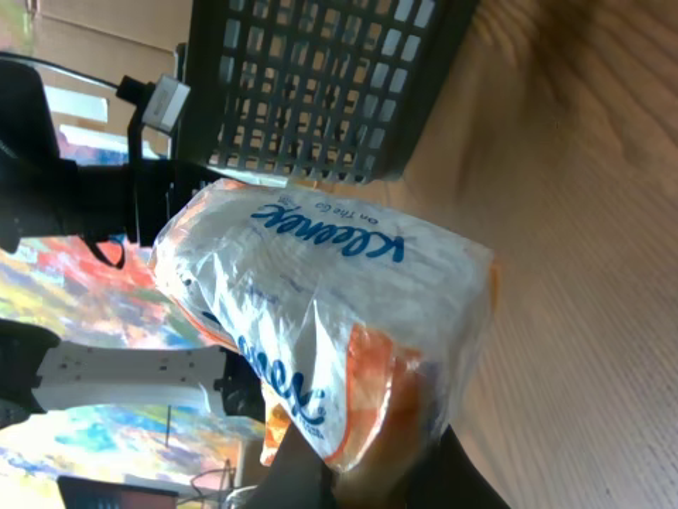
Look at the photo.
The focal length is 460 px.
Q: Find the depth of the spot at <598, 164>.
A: About 0.258 meters from the camera.
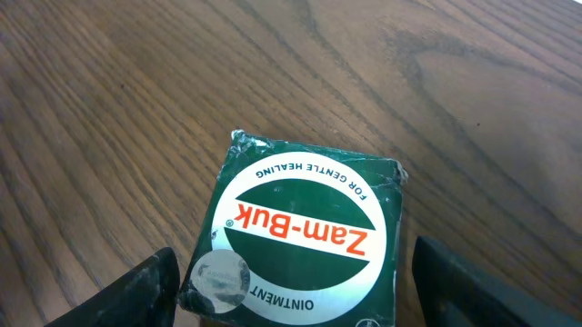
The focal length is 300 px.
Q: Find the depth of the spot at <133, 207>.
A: About 0.122 meters from the camera.
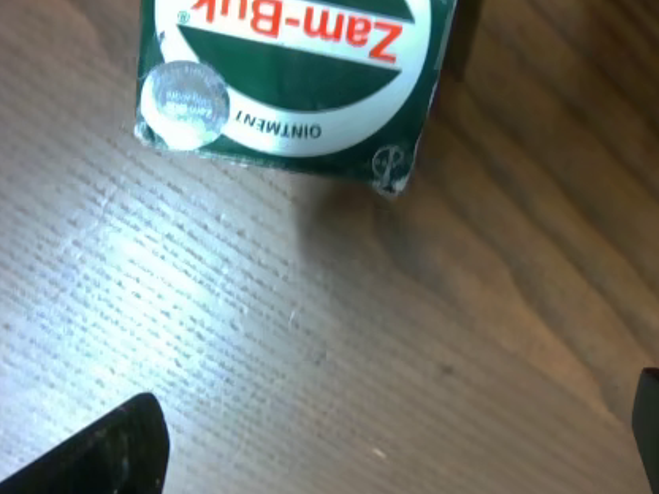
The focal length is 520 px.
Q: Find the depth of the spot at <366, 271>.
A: About 0.146 meters from the camera.
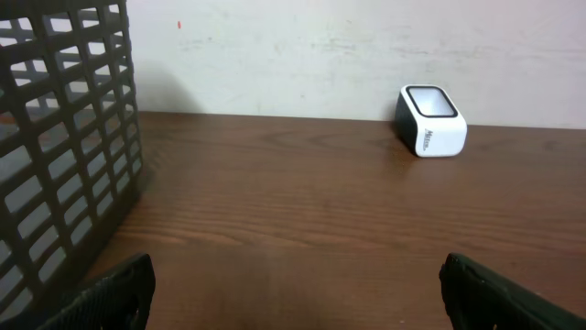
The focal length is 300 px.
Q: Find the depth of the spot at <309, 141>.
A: About 0.523 meters from the camera.
